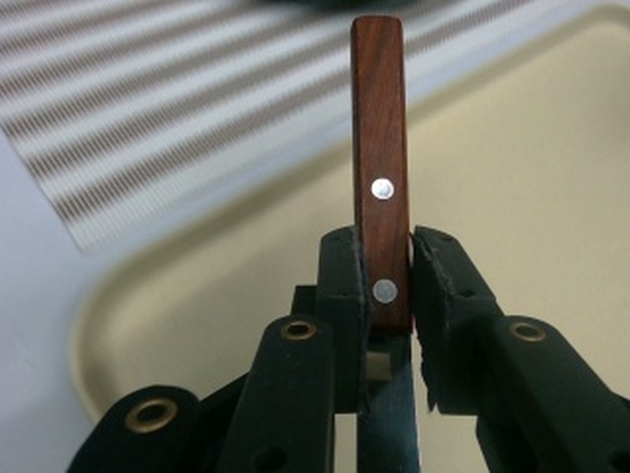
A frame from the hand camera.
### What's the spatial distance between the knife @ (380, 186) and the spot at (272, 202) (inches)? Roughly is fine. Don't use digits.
three inches

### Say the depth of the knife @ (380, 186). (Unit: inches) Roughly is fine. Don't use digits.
four inches

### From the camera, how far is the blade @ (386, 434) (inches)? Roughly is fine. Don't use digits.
three inches

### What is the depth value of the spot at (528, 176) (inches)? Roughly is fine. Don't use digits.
eight inches

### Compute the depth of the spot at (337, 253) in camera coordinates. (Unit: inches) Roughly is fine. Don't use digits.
three inches

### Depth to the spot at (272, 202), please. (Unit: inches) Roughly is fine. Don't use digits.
seven inches

